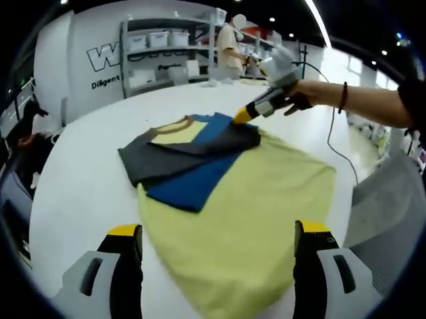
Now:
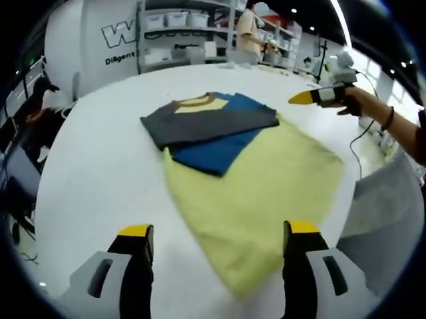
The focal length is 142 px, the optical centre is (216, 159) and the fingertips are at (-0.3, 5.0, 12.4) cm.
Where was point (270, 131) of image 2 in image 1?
[251, 152]
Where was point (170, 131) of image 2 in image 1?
[145, 164]
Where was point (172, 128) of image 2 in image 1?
[147, 160]
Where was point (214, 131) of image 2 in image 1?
[190, 160]
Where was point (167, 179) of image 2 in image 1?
[141, 217]
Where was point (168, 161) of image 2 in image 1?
[141, 199]
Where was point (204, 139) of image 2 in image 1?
[179, 170]
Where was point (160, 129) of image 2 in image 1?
[135, 163]
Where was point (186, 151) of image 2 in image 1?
[161, 186]
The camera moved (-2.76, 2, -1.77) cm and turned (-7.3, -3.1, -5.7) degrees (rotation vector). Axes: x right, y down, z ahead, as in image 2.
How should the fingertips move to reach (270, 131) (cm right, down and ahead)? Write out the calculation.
Same point in image 1: (251, 152)
Lens distortion: small
Corrected for the turn = (251, 152) rotated by (7.3, 3.1, 5.7) degrees = (261, 137)
Disparity in x = 261 - 270 = -9 px, too small to triangulate
Estimated depth ~ 30.2 cm
Right of the camera ~ 12.4 cm
Down from the camera ~ -6.2 cm
From the fingertips = (right, down, depth) - fingertips = (12.4, -6.2, 30.2) - (-0.3, 5.0, 12.4) = (12.7, -11.2, 17.8) cm
Between the fingers? no
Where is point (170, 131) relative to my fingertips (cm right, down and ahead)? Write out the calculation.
Same point in image 1: (145, 164)
Lens distortion: too large to triangulate
Estimated depth ~ 25.6 cm
Right of the camera ~ -8.6 cm
Down from the camera ~ -5.2 cm
From the fingertips = (right, down, depth) - fingertips = (-8.6, -5.2, 25.6) - (-0.3, 5.0, 12.4) = (-8.3, -10.2, 13.2) cm
Between the fingers? no
